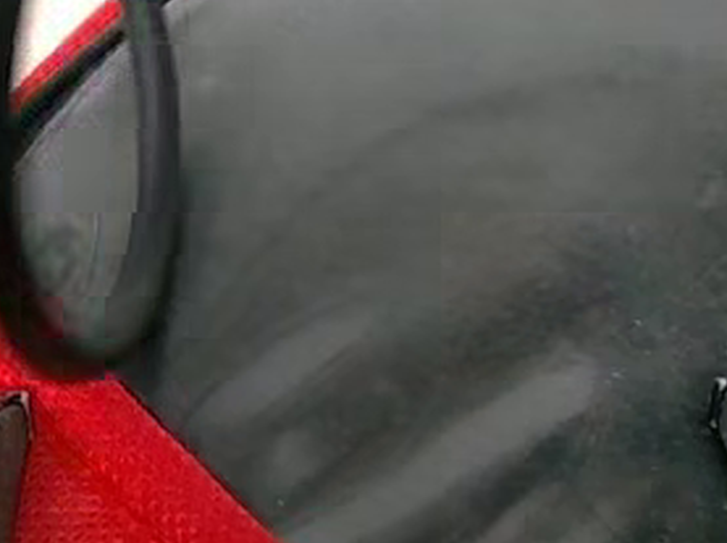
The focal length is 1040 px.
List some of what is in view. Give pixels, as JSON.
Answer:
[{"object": "black cable", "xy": [61, 51]}]

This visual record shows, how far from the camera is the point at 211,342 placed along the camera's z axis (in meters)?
0.110

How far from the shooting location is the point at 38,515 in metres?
0.097

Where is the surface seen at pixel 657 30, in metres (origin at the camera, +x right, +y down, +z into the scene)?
(0.034, -0.028, 0.126)

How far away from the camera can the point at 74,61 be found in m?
0.128

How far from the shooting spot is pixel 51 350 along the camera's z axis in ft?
0.343

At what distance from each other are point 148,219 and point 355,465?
3.5 cm

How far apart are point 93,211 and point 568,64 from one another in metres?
0.057

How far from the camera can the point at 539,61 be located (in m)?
0.123

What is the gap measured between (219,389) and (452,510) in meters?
0.027

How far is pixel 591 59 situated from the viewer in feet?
0.406

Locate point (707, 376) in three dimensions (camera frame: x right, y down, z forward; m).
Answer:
(0.035, 0.011, 0.108)

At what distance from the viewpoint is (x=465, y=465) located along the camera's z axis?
10.4 cm

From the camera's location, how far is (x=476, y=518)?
0.334 feet

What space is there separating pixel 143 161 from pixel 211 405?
0.029m
